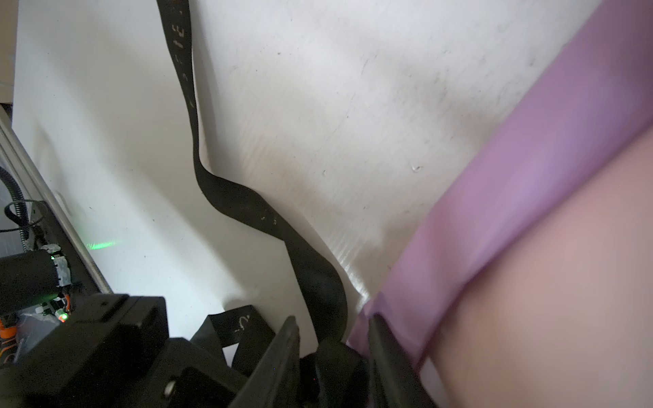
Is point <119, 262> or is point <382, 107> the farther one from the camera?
point <119, 262>
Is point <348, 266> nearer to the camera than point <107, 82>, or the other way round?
point <348, 266>
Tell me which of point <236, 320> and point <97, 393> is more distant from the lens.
point <236, 320>
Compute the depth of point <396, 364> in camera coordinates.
6.8 cm
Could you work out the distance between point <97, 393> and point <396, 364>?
11.2 cm
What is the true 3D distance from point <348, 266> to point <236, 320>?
10.7 cm
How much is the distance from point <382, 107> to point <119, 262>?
33.0 cm
